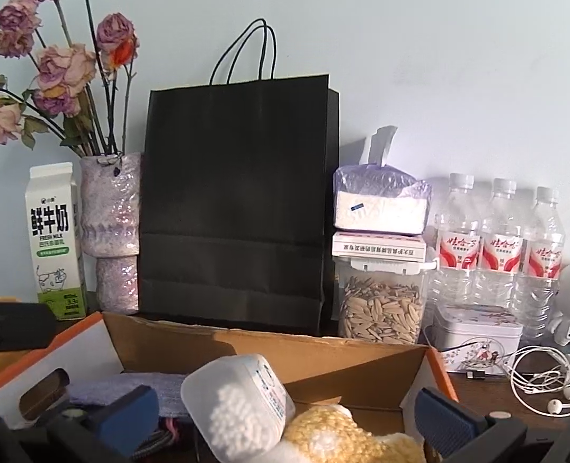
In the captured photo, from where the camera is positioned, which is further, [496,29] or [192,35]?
[192,35]

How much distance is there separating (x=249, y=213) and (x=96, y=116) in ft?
0.90

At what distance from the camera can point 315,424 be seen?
0.22 meters

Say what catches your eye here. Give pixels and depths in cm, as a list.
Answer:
- translucent white container (237,410): 21.7 cm
- seed jar (380,307): 43.6 cm
- yellow-and-white plush (340,450): 20.6 cm

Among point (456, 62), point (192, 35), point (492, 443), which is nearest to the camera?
point (492, 443)

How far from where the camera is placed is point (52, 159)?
680 millimetres

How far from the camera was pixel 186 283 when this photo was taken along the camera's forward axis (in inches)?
20.06

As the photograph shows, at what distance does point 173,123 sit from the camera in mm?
495

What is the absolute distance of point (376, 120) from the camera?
522mm

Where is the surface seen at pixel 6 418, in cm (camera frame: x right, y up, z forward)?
(-21.2, -12.9, 21.6)

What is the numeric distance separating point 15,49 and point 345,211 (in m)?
0.54

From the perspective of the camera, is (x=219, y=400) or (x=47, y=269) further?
(x=47, y=269)

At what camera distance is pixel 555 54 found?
1.428 feet

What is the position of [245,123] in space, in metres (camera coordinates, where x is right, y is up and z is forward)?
(-0.048, 0.134, 0.469)

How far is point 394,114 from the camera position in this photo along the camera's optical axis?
51.4 centimetres

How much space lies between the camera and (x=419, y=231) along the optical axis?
40.7 centimetres

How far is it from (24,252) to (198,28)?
59.3 centimetres

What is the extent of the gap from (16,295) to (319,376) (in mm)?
793
